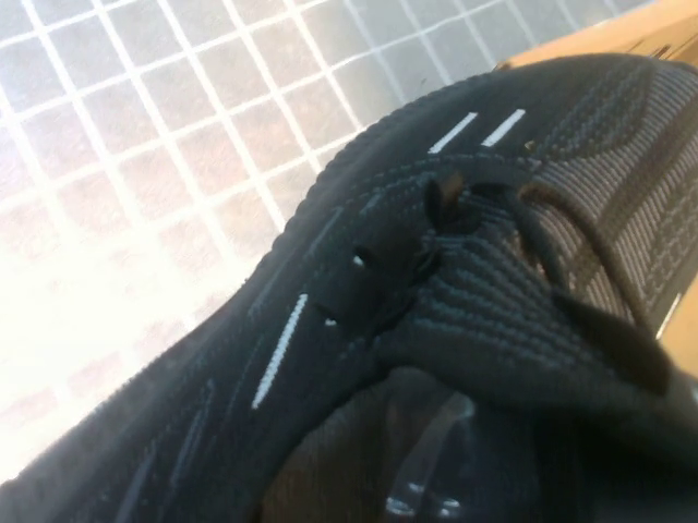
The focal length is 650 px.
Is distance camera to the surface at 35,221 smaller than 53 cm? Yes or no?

Yes

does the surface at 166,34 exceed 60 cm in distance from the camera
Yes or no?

No

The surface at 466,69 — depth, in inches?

18.8 in

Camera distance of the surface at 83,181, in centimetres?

40.3 cm

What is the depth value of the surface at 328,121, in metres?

0.445 m

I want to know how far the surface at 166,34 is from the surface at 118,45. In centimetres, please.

3.2 cm

